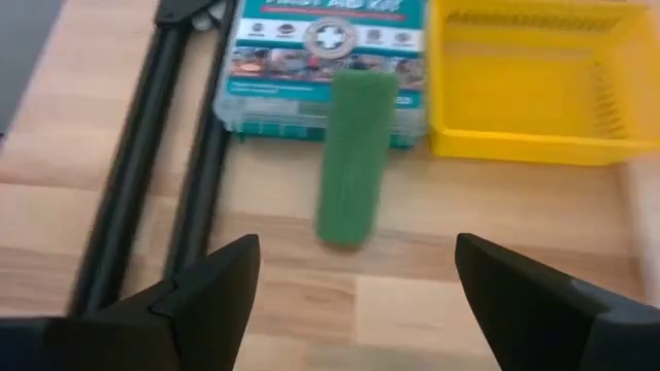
Out of the flat teal printed box at pixel (324, 52) and the small yellow basket at pixel (526, 88), closest to the camera is the flat teal printed box.
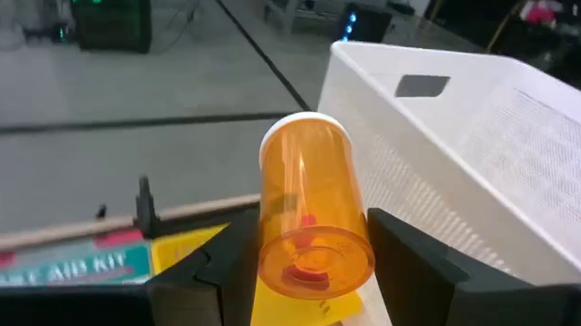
Out of the small translucent orange pill bottle at pixel (309, 208) and point (291, 56), closest to the camera is the small translucent orange pill bottle at pixel (309, 208).
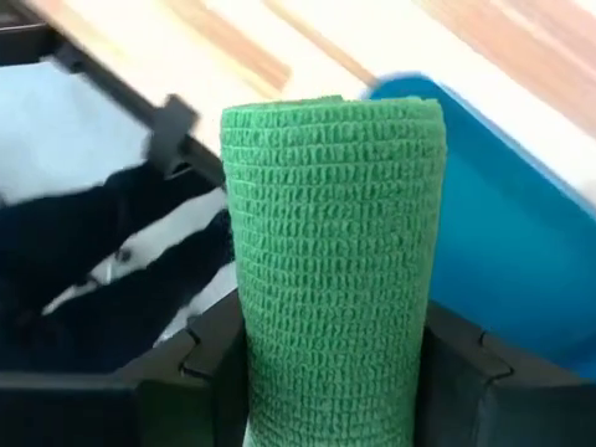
Out of the blue tray at pixel (505, 224) and the green bandage roll at pixel (333, 236), closest to the camera is the green bandage roll.
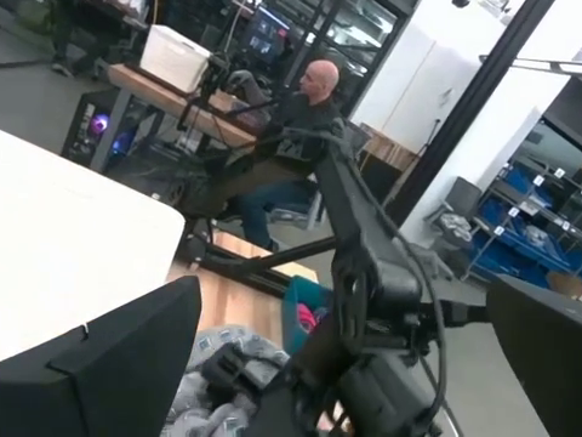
Out of point (212, 89) and the table at pixel (39, 231), closest to the camera is the table at pixel (39, 231).
